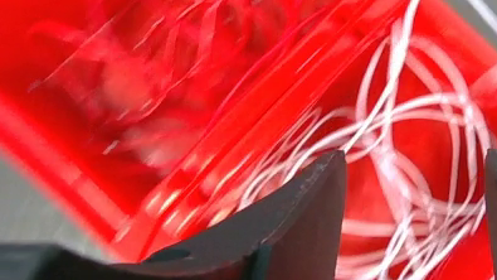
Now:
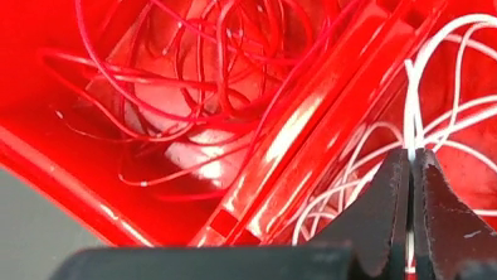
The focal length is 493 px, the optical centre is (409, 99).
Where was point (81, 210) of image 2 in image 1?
[46, 167]
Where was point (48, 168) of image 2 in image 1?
[22, 127]
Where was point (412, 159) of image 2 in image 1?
moved
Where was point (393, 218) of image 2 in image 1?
on the gripper
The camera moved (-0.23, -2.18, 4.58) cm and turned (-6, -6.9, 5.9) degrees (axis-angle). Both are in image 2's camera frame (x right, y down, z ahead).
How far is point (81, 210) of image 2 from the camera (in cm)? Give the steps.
Match in image 1: (46, 167)
Lens distortion: too large to triangulate
Depth ≈ 19.1 cm
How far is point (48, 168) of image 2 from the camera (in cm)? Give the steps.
Match in image 1: (22, 127)
Lens distortion: too large to triangulate
Depth ≈ 19.0 cm
